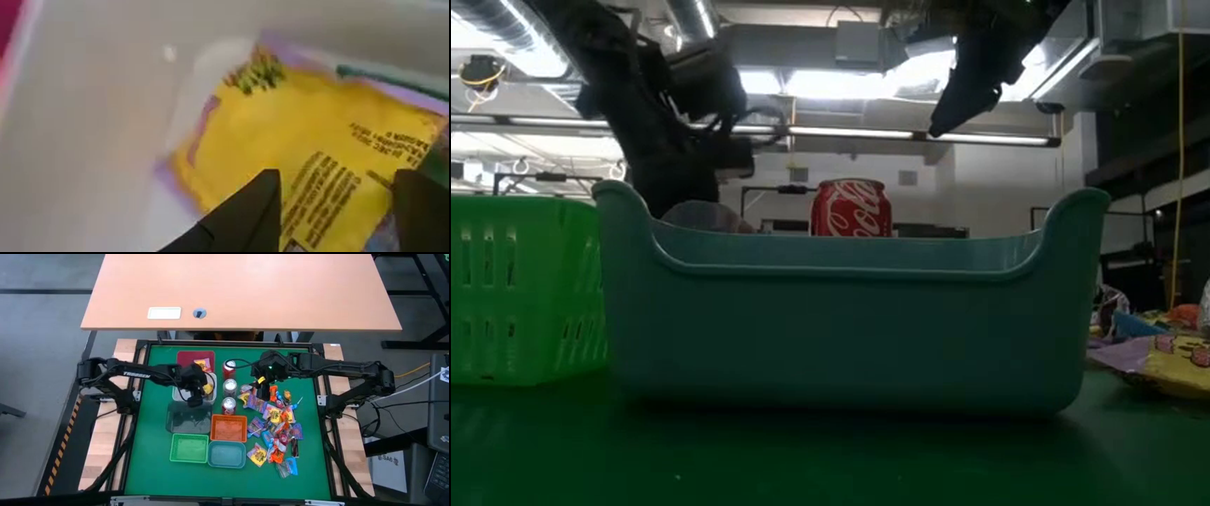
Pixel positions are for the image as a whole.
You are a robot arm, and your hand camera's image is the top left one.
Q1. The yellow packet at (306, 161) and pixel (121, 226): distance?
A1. around 71 mm

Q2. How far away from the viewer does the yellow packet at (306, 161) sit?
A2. around 115 mm

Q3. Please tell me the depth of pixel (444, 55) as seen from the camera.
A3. around 117 mm

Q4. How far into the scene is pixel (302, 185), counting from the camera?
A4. around 113 mm

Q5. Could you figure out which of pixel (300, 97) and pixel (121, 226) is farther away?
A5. pixel (121, 226)

